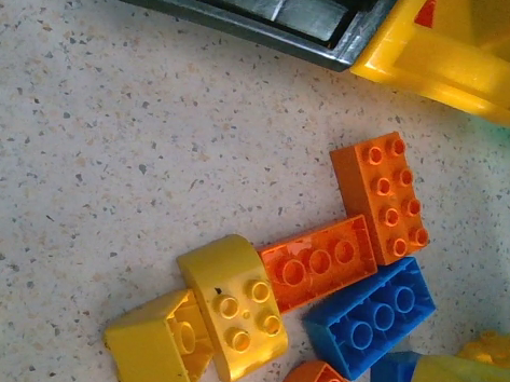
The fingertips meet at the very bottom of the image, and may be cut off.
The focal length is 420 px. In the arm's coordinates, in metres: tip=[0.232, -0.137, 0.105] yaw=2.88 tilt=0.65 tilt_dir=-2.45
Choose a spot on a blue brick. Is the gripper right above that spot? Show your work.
Blue brick: at (391, 372)
Where the gripper would land: (120, 314)
Offset right in the picture ~ 0.142 m
Offset up in the picture ~ -0.039 m
Picture right, in the arm's axes = (cos(yaw), sin(yaw)) = (cos(2.88), sin(2.88)) = (-0.966, 0.259)
Picture up, in the arm's axes = (-sin(yaw), cos(yaw)) = (-0.259, -0.966)
Move = offset right * picture right + offset up * picture up = 0.142 * (-0.966, 0.259) + (-0.039) * (-0.259, -0.966) = (-0.127, 0.074) m
Target = tip + move = (0.232, -0.137) + (-0.127, 0.074) = (0.105, -0.063) m
Length of the move = sqrt((-0.127)**2 + 0.074**2) = 0.147 m
Lined up (within 0.02 m)? 0.147 >= 0.02, so no
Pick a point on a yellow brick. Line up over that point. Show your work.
Yellow brick: at (223, 272)
Where the gripper would land: (120, 314)
Offset right in the picture ~ 0.043 m
Offset up in the picture ~ 0.016 m
Picture right, in the arm's axes = (cos(yaw), sin(yaw)) = (cos(2.88), sin(2.88)) = (-0.966, 0.259)
Picture up, in the arm's axes = (-sin(yaw), cos(yaw)) = (-0.259, -0.966)
Move = offset right * picture right + offset up * picture up = 0.043 * (-0.966, 0.259) + 0.016 * (-0.259, -0.966) = (-0.046, -0.004) m
Target = tip + move = (0.232, -0.137) + (-0.046, -0.004) = (0.186, -0.141) m
Length of the move = sqrt((-0.046)**2 + (-0.004)**2) = 0.046 m
Lined up already (within 0.02 m)? 0.046 >= 0.02, so no
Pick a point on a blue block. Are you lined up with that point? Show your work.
Blue block: at (360, 323)
Where the gripper would land: (120, 314)
Offset right in the picture ~ 0.112 m
Offset up in the picture ~ -0.009 m
Picture right, in the arm's axes = (cos(yaw), sin(yaw)) = (cos(2.88), sin(2.88)) = (-0.966, 0.259)
Picture up, in the arm's axes = (-sin(yaw), cos(yaw)) = (-0.259, -0.966)
Move = offset right * picture right + offset up * picture up = 0.112 * (-0.966, 0.259) + (-0.009) * (-0.259, -0.966) = (-0.106, 0.038) m
Target = tip + move = (0.232, -0.137) + (-0.106, 0.038) = (0.126, -0.099) m
Length of the move = sqrt((-0.106)**2 + 0.038**2) = 0.113 m
Lined up (within 0.02 m)? 0.113 >= 0.02, so no
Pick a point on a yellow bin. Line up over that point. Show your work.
Yellow bin: at (470, 58)
Where the gripper would land: (120, 314)
Offset right in the picture ~ 0.160 m
Offset up in the picture ~ 0.117 m
Picture right, in the arm's axes = (cos(yaw), sin(yaw)) = (cos(2.88), sin(2.88)) = (-0.966, 0.259)
Picture up, in the arm's axes = (-sin(yaw), cos(yaw)) = (-0.259, -0.966)
Move = offset right * picture right + offset up * picture up = 0.160 * (-0.966, 0.259) + 0.117 * (-0.259, -0.966) = (-0.185, -0.072) m
Target = tip + move = (0.232, -0.137) + (-0.185, -0.072) = (0.047, -0.209) m
Length of the move = sqrt((-0.185)**2 + (-0.072)**2) = 0.199 m
Lined up already (within 0.02 m)? 0.199 >= 0.02, so no
